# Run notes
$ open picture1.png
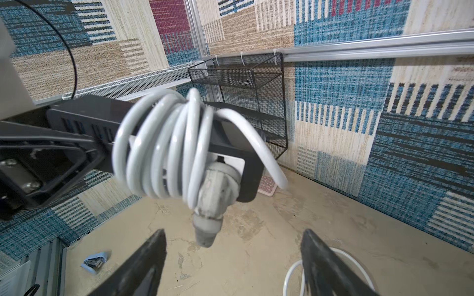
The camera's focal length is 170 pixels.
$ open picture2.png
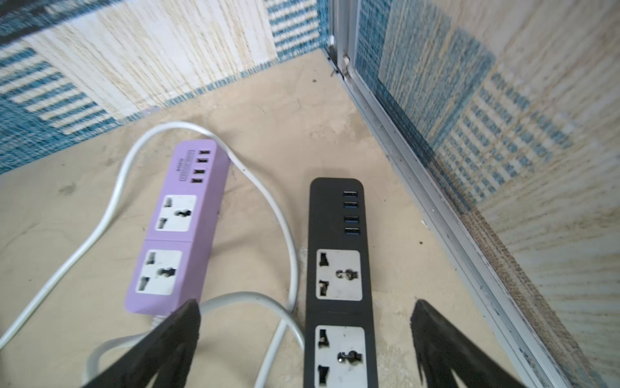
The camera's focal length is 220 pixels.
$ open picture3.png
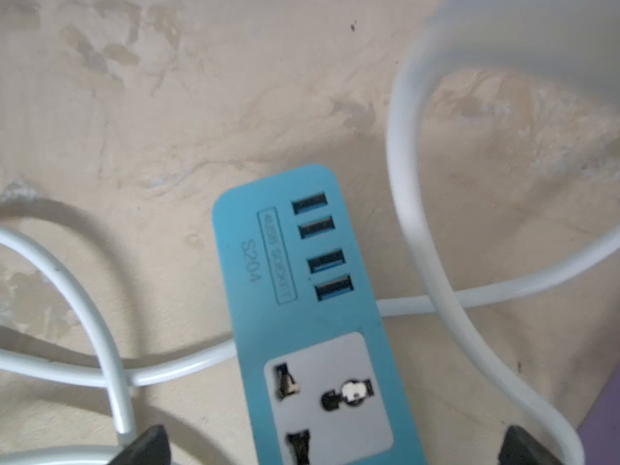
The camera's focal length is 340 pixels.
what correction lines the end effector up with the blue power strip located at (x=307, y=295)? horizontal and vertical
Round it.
1 cm to the left, 3 cm up

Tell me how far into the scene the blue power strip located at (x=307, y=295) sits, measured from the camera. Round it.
11 cm

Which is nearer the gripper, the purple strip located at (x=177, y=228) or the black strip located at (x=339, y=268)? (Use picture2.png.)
the black strip

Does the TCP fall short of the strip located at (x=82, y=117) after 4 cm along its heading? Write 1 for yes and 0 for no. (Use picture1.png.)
1

